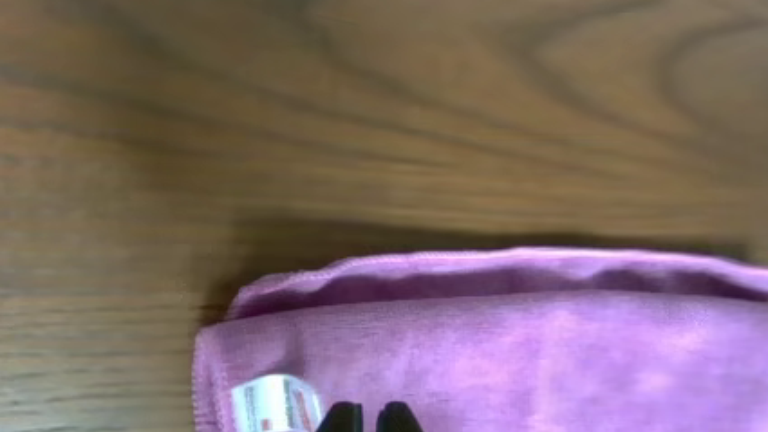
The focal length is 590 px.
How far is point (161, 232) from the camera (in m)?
0.21
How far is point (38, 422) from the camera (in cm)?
19.4
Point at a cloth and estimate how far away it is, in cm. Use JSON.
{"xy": [600, 369], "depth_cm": 25.9}
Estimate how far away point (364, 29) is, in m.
0.24
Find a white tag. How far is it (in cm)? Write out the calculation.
Pixel: (275, 400)
Endpoints: (233, 412), (319, 403)
Apparent size = √((319 - 233)² + (412 - 403)²) = 86 px
Real size ≈ 2.9 cm
Depth = focal length · real size / apparent size = 590 · 2.9 / 86 = 19.9 cm
